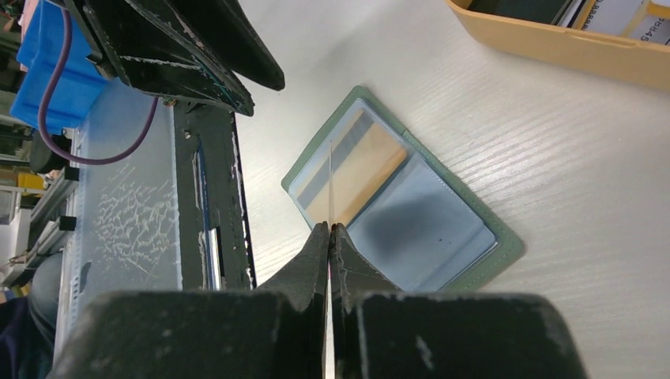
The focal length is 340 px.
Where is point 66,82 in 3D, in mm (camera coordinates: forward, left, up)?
(642, 506, 206)

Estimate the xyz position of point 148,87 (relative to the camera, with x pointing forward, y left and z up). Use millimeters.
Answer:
(208, 114, 64)

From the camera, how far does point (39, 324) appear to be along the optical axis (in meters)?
0.810

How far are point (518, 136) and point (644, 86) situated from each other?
0.176ft

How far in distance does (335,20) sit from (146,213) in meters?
0.354

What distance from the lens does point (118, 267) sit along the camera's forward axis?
491mm

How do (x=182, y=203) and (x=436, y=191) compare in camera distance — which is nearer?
(x=436, y=191)

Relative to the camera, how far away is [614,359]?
145 mm

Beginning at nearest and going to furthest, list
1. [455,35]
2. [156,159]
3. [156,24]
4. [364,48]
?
[156,24] < [455,35] < [364,48] < [156,159]

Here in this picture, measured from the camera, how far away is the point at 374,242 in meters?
0.223

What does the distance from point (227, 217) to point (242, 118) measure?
10.4 cm

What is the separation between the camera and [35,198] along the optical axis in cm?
319.3

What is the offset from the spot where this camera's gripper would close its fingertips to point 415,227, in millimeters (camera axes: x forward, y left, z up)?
(56, -51, -6)

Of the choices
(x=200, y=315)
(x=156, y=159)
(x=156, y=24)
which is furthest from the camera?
(x=156, y=159)

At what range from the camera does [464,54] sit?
0.693 feet

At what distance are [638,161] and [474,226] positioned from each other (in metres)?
0.076

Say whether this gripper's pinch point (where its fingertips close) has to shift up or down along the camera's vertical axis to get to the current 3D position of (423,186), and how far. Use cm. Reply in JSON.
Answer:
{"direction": "up", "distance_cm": 1.9}

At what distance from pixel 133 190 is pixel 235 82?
401 mm

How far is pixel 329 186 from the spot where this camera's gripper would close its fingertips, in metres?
0.105

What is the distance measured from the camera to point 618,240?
0.495ft

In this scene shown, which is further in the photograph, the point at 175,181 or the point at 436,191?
the point at 175,181

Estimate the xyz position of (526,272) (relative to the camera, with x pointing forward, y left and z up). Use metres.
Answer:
(0.171, -0.098, -0.041)

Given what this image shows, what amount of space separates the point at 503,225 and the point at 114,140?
0.639 metres

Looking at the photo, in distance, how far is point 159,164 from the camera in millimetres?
458

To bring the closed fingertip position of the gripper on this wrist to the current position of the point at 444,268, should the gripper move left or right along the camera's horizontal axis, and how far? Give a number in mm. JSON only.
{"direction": "right", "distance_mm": 64}

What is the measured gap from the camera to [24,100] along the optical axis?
0.650m

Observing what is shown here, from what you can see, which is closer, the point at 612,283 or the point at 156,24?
the point at 612,283
